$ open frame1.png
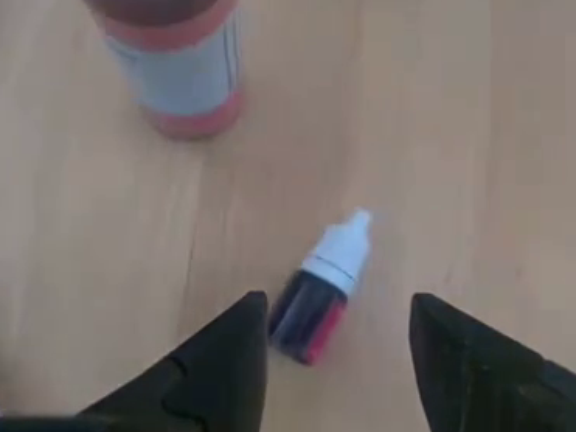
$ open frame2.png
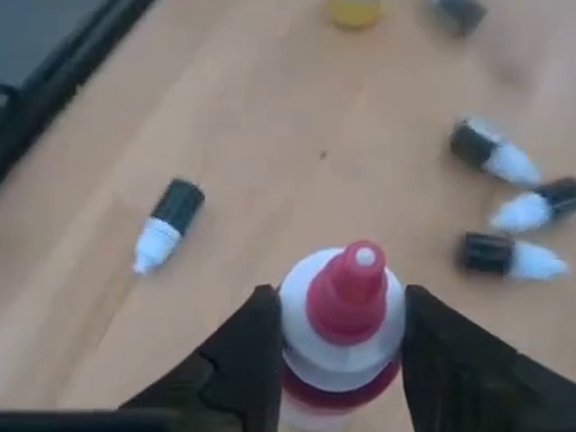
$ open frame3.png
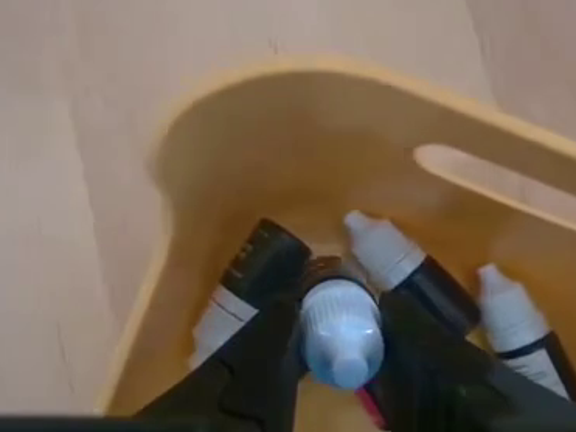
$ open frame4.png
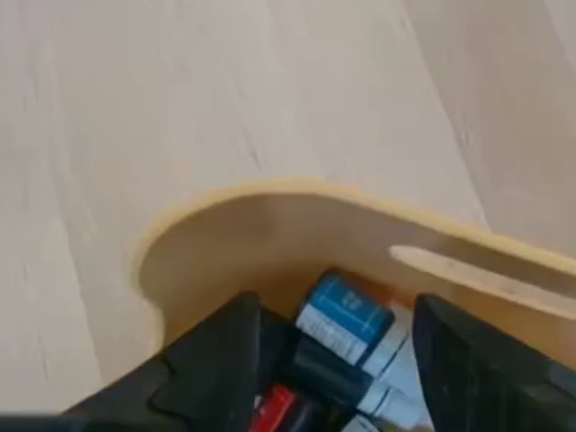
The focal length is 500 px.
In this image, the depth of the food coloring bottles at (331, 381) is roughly 14.3 cm.
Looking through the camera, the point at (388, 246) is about 11.5 cm away.
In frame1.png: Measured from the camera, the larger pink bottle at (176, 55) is 11.4 cm away.
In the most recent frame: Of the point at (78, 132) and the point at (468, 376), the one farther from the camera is the point at (78, 132).
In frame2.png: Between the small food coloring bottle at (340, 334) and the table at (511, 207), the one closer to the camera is the small food coloring bottle.
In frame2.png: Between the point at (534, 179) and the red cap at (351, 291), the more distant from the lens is the point at (534, 179).
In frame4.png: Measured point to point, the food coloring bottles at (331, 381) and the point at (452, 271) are 4.9 cm apart.
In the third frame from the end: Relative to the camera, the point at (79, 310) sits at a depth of 23.0 cm.
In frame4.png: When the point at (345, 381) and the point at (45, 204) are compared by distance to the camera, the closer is the point at (345, 381).
